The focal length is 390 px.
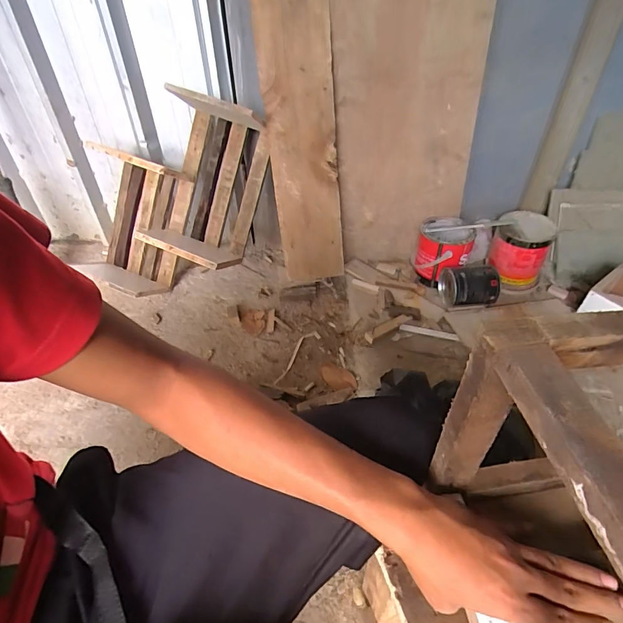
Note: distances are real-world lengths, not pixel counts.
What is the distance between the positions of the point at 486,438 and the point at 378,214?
3.391ft

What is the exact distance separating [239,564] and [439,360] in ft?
2.368

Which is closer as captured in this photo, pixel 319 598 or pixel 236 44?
pixel 319 598

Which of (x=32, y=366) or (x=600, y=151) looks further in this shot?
(x=600, y=151)

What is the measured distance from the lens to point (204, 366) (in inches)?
13.78

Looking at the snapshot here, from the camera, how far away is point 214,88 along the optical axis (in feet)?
3.419

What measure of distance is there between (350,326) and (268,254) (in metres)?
0.464

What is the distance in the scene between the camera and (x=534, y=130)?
43.17 inches

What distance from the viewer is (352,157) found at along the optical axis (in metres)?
1.096

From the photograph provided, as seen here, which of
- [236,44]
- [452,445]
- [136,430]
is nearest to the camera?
[452,445]

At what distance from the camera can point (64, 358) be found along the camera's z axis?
0.259m

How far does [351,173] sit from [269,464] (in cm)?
98.2

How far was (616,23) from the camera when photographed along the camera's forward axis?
94.3cm

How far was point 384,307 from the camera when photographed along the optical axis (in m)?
1.076

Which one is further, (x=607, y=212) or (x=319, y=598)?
(x=607, y=212)

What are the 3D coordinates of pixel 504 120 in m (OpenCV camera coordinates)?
(0.543, -0.538, 1.091)

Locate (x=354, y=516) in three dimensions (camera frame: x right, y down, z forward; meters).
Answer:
(0.035, 0.166, 0.313)

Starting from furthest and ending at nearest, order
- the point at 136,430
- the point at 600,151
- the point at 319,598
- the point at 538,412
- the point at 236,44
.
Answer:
the point at 600,151, the point at 236,44, the point at 136,430, the point at 319,598, the point at 538,412

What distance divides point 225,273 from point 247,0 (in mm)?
725

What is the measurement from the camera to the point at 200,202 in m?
1.199

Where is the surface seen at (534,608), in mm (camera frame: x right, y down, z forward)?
(167, 223, 291)

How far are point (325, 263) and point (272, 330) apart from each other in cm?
26.6

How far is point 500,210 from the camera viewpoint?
1256 millimetres
